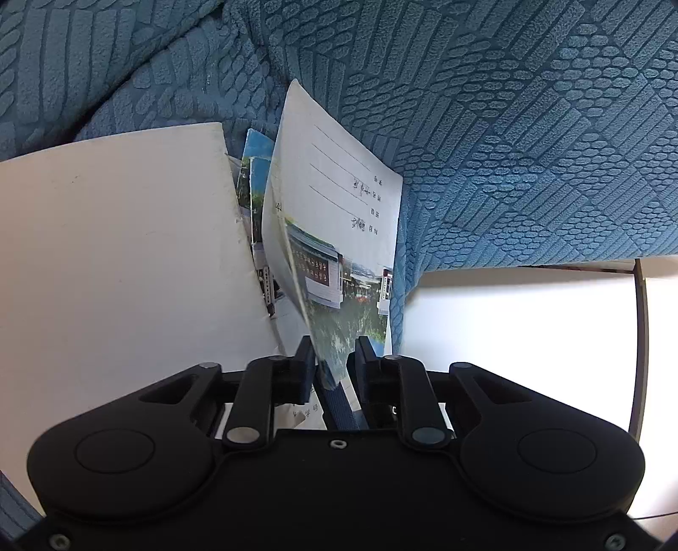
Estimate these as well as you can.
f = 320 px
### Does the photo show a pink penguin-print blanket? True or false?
False

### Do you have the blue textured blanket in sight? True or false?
True

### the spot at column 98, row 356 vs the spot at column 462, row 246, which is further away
spot at column 462, row 246

